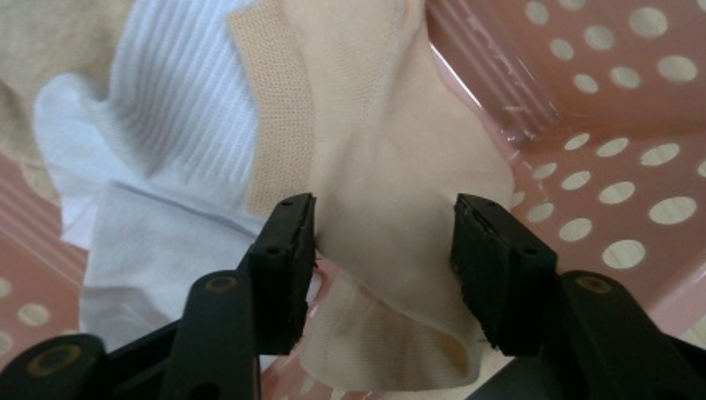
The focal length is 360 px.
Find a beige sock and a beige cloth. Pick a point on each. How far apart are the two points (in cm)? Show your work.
Beige sock: at (348, 40), depth ≈ 10.8 cm
Beige cloth: at (60, 35), depth ≈ 10.4 cm
Gap in the image plane ≈ 8.3 cm
Depth gap = 10.8 − 10.4 = 0.4 cm
Distance = √(gap in the image plane² + depth gap²) = √(8.3² + 0.4²) = 8.3 cm
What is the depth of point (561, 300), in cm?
6.4
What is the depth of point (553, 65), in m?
0.128
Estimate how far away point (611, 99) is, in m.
0.119
